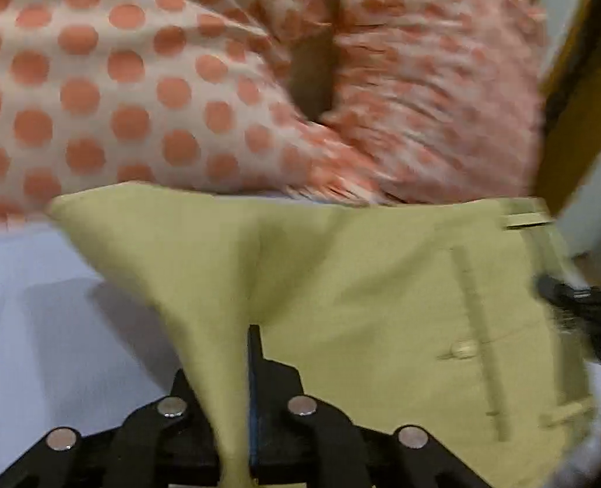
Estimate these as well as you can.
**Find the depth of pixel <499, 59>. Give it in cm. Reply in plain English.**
Seen from the camera, pixel <499, 59> lies at a depth of 36.7 cm.

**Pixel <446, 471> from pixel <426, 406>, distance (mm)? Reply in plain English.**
As the crow flies, pixel <446, 471> to pixel <426, 406> is 110 mm.

